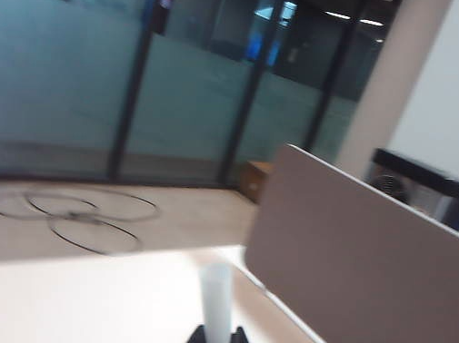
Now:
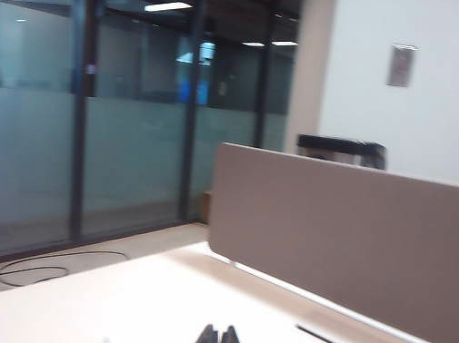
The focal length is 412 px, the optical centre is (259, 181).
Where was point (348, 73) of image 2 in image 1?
[447, 79]
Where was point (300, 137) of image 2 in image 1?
[377, 152]
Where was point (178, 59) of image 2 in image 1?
[256, 12]
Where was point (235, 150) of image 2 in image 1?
[302, 159]
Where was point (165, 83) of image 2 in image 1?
[238, 36]
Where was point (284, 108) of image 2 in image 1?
[356, 94]
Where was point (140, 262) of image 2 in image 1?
[158, 258]
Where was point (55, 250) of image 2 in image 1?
[90, 183]
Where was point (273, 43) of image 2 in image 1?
[360, 20]
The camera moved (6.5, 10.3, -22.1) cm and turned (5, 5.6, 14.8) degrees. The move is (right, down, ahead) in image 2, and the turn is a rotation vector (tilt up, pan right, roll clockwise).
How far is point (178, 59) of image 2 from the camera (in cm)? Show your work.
In image 1: (256, 12)
Lens distortion: small
Without the rotation = (256, 12) rotated by (-5, -5.6, -14.8) degrees = (179, 62)
Shift in y = 62 − 59 = 3 px, too small to triangulate
Depth by eye ≈ 356.4 cm
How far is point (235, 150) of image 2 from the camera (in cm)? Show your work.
In image 1: (302, 159)
Lens distortion: small
Without the rotation = (302, 159) rotated by (-5, -5.6, -14.8) degrees = (260, 190)
Shift in y = 190 − 150 = 40 px
Pixels from centre = 190 − 181 = 9 px
Depth = (focal length × move down − pixels from centre × move ahead) / shift = (412 × 10.3 − 9 × (-22.1)) / 40 = (4243.6 − (-198.9)) / 40 = 4442.5 / 40 = 111.1 cm
